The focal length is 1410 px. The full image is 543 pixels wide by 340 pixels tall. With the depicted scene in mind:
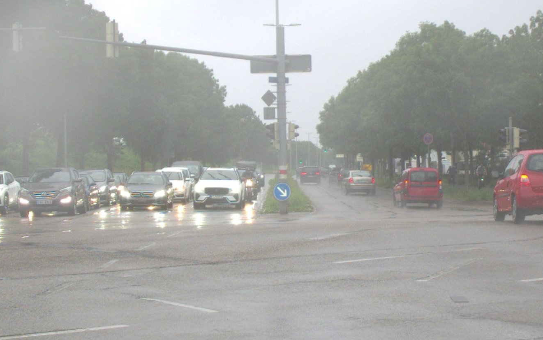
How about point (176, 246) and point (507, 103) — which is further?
point (507, 103)

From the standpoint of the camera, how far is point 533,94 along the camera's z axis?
7032 cm

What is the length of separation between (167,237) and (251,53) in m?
24.8

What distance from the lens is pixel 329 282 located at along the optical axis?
1624 cm

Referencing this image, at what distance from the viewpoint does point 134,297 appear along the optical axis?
48.5 ft

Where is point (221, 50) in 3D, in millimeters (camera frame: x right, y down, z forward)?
(-1664, -3919, 46681)

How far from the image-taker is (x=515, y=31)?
3023 inches

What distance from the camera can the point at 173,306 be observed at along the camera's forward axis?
46.2 feet

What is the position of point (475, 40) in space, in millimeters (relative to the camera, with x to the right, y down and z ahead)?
(10188, -6416, 70277)

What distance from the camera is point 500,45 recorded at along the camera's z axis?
70.5m

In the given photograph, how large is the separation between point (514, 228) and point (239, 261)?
7.65 metres

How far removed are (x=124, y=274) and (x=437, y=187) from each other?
39262 millimetres

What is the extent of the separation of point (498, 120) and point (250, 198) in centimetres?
1911

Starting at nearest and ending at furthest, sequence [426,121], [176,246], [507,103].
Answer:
[176,246], [507,103], [426,121]

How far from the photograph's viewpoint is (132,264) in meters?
18.4

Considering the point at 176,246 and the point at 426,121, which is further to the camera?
the point at 426,121

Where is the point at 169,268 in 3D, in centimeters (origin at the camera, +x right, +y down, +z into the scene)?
(-128, 124, 1779)

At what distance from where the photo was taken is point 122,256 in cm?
1974

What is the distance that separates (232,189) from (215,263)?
3687cm

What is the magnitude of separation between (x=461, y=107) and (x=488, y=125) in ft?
5.29

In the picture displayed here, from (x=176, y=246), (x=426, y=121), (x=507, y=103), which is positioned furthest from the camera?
(x=426, y=121)

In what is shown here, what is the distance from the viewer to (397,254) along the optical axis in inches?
776
